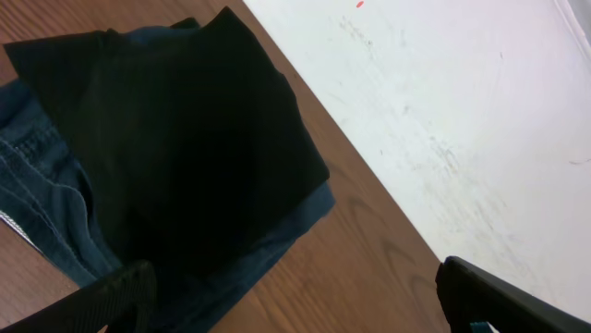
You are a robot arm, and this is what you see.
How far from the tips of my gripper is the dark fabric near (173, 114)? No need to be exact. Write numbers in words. Twenty centimetres
